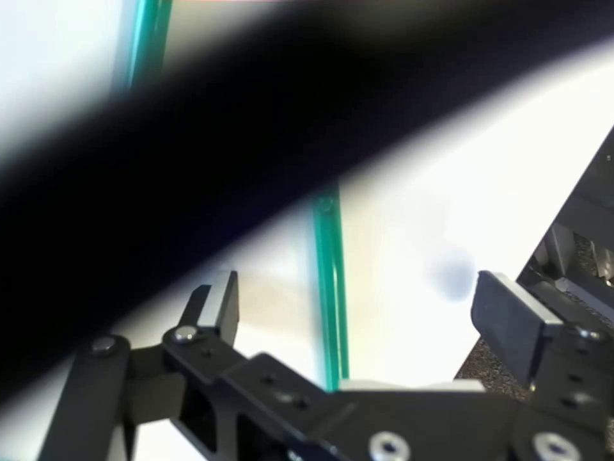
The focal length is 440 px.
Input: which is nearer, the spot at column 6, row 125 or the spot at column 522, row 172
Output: the spot at column 6, row 125
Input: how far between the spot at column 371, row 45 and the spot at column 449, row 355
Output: 117mm
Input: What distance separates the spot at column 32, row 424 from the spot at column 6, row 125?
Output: 114mm
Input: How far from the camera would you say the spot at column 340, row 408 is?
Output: 82mm
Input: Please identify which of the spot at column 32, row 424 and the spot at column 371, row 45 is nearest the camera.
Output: the spot at column 371, row 45
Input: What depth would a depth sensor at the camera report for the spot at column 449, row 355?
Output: 174mm
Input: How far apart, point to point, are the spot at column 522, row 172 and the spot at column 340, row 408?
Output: 107mm
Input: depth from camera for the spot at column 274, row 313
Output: 157mm
